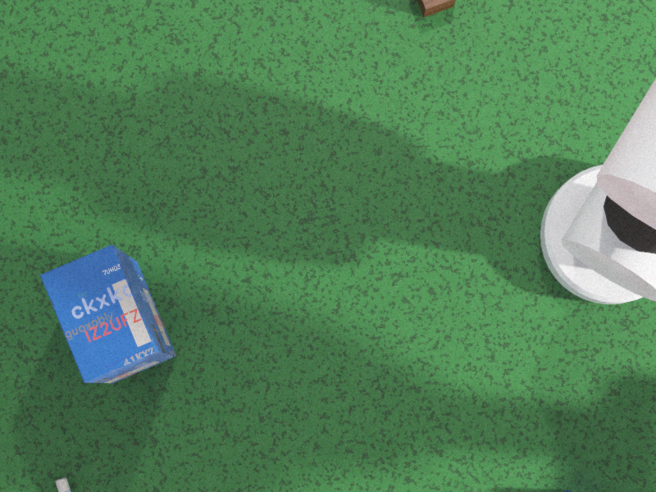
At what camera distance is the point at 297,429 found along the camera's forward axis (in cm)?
137.7

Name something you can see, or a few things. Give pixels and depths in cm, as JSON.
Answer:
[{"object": "box", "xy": [107, 316], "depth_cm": 121.7}]

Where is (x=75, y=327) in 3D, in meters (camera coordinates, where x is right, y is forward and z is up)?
(-0.208, 1.216, -0.067)

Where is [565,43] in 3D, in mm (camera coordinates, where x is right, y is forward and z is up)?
(228, 1414, 195)

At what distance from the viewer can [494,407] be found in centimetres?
138.0

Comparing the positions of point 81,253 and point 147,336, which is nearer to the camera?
point 147,336

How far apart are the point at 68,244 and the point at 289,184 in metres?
0.22

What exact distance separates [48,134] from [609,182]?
0.64 metres

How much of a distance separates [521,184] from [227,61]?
0.30 meters

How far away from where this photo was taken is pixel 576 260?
4.459ft

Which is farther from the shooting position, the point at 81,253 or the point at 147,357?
the point at 81,253

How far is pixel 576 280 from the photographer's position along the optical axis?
4.453 feet

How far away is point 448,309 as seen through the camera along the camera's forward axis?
4.557 ft

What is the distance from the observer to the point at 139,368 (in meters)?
1.34

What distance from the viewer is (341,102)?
4.618 ft

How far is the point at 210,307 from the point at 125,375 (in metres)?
0.10

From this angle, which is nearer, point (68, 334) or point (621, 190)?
point (621, 190)

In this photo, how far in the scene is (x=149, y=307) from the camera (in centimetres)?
132.0
